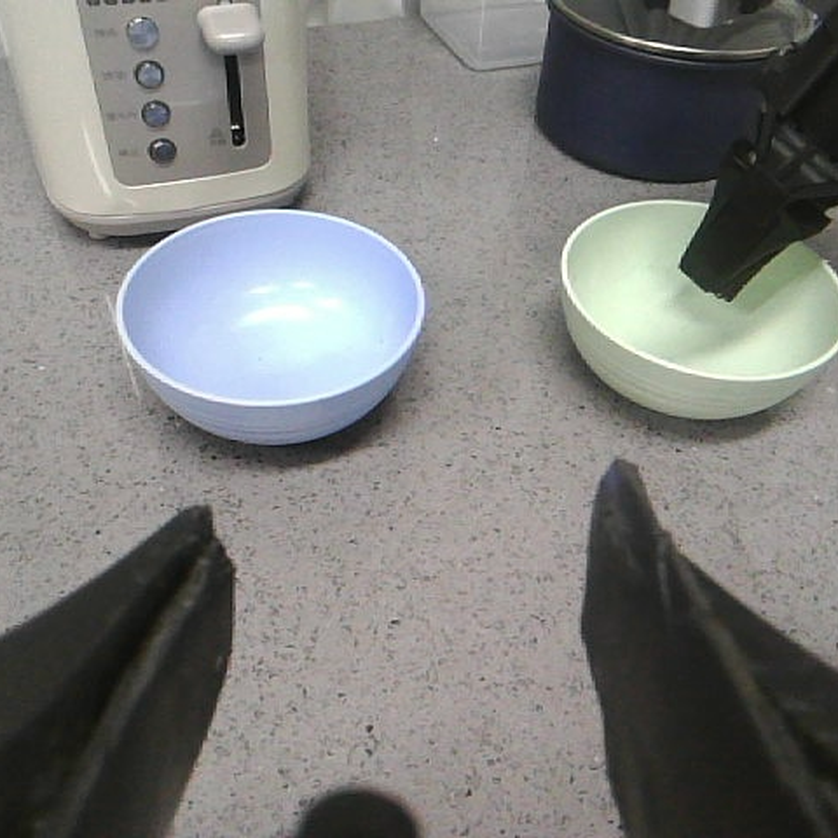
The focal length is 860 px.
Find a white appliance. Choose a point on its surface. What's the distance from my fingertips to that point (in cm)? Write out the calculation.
Where the fingertips would meet: at (423, 628), depth ≈ 11.6 cm
White appliance: at (168, 121), depth ≈ 43.7 cm
Ahead = object depth - fingertip depth = 43.7 - 11.6 = 32.1 cm
Right of the fingertips ≈ -13.0 cm
Down from the fingertips ≈ -16.6 cm
Straight-line distance = sqrt(ahead^2 + right^2 + down^2) = sqrt(32.1^2 + (-13.0)^2 + (-16.6)^2) = 38.4 cm
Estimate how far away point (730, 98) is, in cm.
52.7
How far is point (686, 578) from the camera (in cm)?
9.7
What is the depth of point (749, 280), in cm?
40.5
